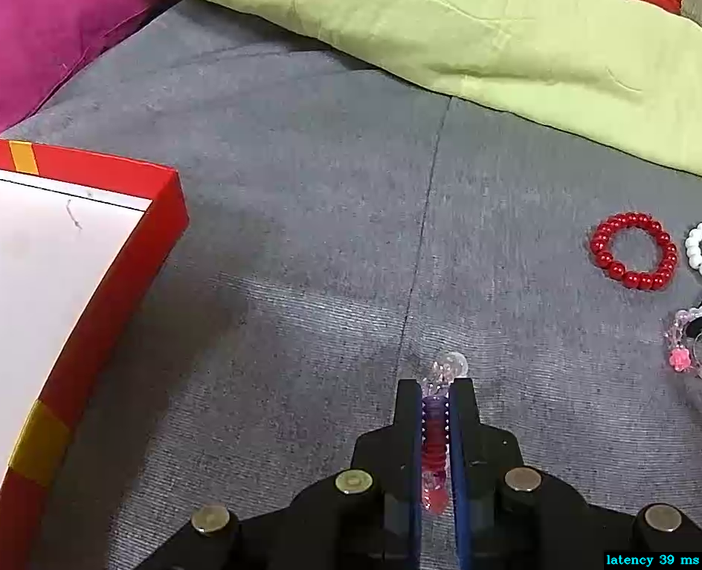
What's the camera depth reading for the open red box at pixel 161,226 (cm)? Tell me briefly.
Maybe 18.5 centimeters.

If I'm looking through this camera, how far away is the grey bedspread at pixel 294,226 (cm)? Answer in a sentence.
The camera is 22.2 centimeters from the grey bedspread at pixel 294,226.

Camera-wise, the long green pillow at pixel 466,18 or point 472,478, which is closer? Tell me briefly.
Point 472,478.

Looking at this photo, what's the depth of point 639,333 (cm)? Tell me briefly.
Around 18.9 centimeters.

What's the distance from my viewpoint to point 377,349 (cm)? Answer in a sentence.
It's about 18.1 centimeters away.

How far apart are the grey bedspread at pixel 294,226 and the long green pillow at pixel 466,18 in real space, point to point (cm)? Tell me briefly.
Estimated: 20.2 centimeters.

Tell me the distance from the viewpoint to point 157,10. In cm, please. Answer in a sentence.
Its depth is about 35.9 centimeters.

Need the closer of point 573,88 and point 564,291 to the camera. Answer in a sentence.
It looks like point 564,291 is nearer.

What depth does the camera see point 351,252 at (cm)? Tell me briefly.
Depth: 21.4 centimeters.

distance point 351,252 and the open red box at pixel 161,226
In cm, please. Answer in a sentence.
I'd say 8.9 centimeters.

